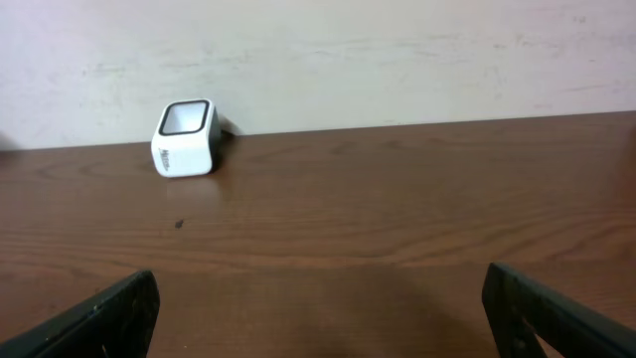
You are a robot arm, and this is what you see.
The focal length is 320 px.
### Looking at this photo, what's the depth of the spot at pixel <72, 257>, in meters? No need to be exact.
It's 0.36 meters away.

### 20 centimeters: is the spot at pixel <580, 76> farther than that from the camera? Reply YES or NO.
YES.

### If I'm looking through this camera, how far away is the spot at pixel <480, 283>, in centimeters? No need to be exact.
The camera is 29 centimeters from the spot at pixel <480, 283>.

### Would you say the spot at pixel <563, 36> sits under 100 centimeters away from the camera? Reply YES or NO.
YES.

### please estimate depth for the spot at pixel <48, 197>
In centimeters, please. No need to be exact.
48 centimeters.

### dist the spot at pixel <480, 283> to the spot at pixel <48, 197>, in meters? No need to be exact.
Close to 0.59 meters.

